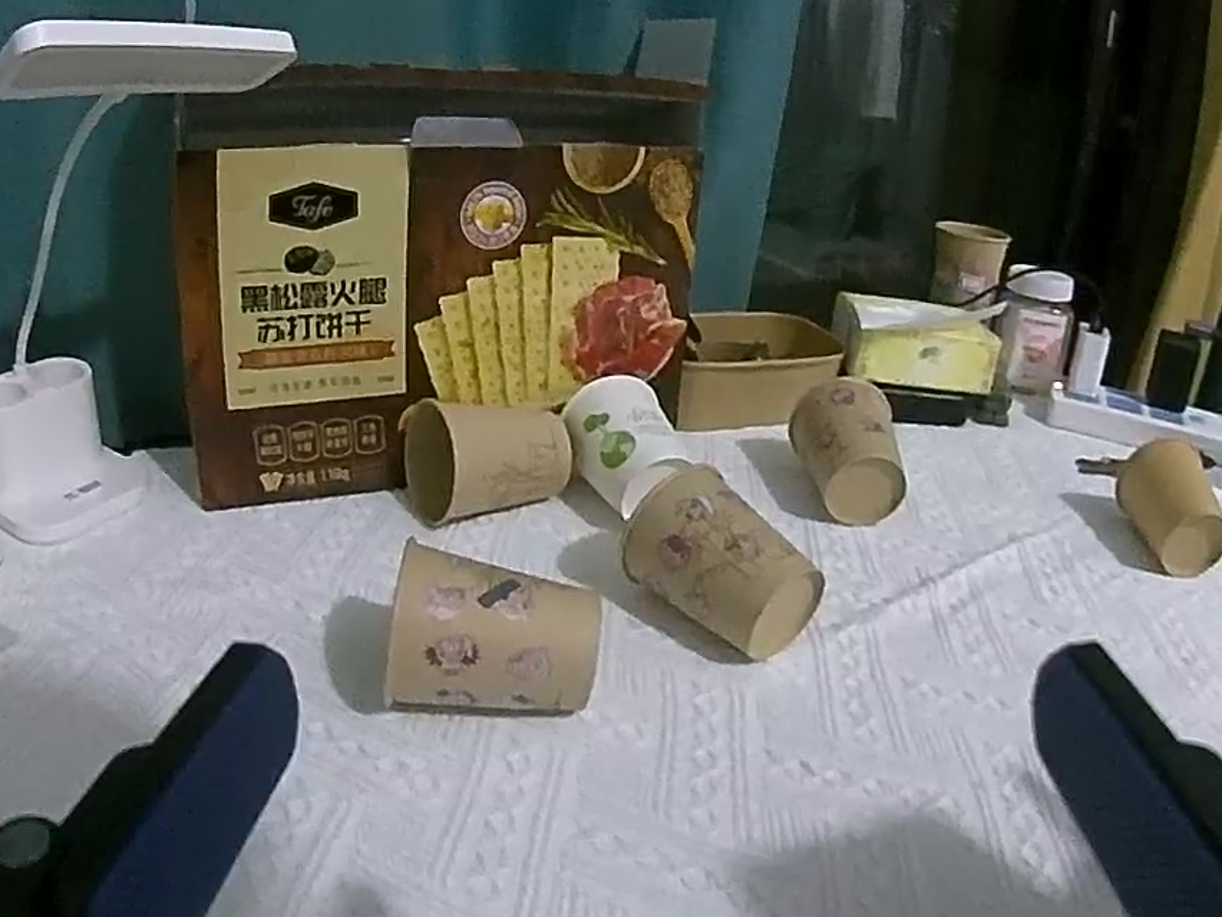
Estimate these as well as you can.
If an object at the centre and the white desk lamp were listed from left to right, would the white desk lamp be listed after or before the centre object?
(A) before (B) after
(A)
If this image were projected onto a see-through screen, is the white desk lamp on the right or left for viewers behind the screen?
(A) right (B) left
(A)
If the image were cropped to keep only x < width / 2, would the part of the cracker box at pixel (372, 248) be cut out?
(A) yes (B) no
(B)
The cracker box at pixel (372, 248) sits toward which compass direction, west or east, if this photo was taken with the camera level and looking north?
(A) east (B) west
(B)
